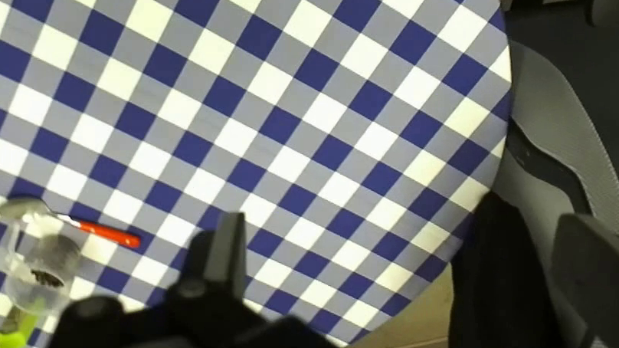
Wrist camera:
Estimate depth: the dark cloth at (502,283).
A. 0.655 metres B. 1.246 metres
A.
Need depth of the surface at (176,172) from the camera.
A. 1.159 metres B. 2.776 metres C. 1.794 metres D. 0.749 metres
D.
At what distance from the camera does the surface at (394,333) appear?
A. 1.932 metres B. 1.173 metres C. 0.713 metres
A.
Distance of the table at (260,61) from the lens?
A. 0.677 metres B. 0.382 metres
A.
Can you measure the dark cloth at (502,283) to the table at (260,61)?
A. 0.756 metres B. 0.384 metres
B.
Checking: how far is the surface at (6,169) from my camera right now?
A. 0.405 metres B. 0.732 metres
B.
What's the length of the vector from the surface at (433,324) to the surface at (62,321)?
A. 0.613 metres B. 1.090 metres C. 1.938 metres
C.
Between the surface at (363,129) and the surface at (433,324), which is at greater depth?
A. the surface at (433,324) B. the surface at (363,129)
A.
